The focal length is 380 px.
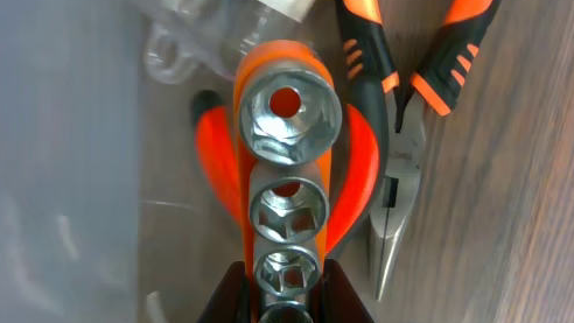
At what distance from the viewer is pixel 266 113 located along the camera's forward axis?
0.199 ft

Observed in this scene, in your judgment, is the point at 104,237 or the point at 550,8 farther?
the point at 104,237

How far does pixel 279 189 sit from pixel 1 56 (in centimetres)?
19.2

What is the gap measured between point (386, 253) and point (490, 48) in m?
0.085

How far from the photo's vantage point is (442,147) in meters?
0.140

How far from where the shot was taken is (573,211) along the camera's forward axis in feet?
0.439

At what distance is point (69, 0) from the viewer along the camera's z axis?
169mm

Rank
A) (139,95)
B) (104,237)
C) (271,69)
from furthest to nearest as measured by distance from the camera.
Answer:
(104,237)
(139,95)
(271,69)

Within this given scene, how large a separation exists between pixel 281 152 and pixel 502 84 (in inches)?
4.17

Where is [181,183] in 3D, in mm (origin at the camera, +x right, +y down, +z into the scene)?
(-48, 10, 173)

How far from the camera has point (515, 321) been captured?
0.147 metres

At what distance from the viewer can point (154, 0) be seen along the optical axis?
0.157 metres

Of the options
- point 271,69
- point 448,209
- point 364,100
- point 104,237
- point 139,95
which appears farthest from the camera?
point 104,237

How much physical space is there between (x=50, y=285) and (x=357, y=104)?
0.196 metres

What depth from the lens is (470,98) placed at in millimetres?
134

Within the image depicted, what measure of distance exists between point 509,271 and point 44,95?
0.220m

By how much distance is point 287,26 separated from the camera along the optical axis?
0.141 metres

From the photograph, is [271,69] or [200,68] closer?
[271,69]

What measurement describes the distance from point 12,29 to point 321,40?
153mm

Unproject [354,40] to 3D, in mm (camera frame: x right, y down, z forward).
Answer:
(22, -40, 124)

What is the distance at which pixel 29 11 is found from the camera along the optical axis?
0.176 metres

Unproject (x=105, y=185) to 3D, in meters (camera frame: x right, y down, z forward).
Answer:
(-0.088, 0.012, 0.185)

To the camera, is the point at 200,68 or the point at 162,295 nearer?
the point at 200,68
